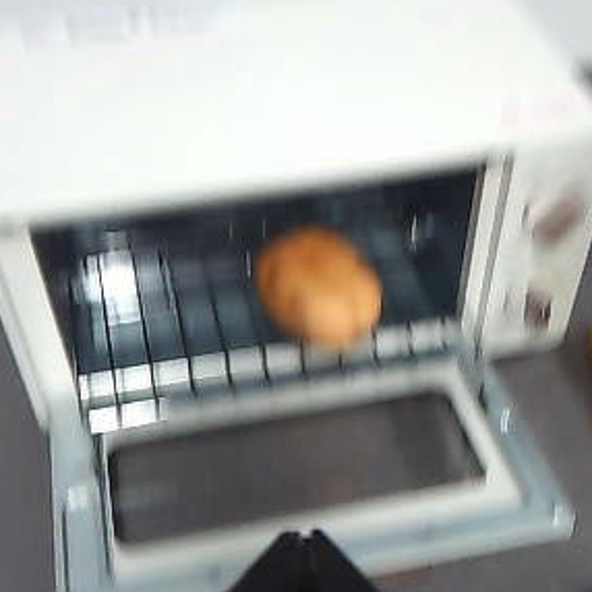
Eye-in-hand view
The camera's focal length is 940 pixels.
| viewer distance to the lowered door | 61.0 cm |
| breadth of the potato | 8.5 cm |
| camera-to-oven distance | 55.1 cm |
